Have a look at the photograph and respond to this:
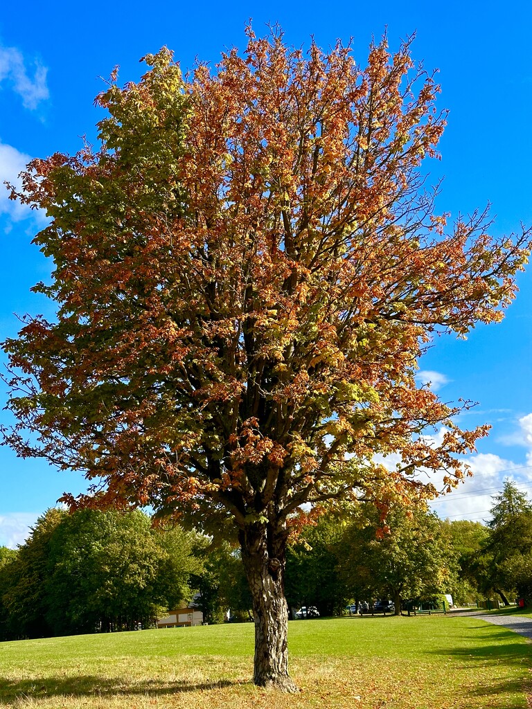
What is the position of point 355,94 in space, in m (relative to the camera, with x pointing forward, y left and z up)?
(13.66, -2.20, 6.37)

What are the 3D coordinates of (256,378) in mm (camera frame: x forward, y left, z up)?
(14422, 242, -619)

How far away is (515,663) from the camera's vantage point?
18266 mm

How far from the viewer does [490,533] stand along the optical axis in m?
61.9

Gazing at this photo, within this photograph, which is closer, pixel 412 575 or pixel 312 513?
pixel 312 513

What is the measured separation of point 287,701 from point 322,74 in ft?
49.4

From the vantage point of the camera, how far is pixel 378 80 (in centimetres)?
1378

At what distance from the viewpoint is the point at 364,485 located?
43.7ft

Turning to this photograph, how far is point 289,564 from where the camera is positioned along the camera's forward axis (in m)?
66.6

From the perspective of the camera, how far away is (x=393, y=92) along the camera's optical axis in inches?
547

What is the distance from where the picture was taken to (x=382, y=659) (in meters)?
21.2

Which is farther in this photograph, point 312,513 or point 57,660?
point 57,660

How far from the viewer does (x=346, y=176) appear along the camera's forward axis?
13859 millimetres

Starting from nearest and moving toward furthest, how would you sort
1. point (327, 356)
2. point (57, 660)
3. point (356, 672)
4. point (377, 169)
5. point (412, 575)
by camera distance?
1. point (327, 356)
2. point (377, 169)
3. point (356, 672)
4. point (57, 660)
5. point (412, 575)

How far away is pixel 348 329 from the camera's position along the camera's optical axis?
515 inches

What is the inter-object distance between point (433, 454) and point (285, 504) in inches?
176

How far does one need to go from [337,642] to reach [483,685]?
14794 millimetres

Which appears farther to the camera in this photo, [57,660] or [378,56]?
[57,660]

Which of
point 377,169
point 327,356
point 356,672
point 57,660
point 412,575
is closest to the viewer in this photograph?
point 327,356

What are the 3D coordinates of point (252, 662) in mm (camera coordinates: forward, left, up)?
(19844, 481, -10989)

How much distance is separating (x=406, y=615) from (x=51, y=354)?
215ft

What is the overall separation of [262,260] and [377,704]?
10416 mm

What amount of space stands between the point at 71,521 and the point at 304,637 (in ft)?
126
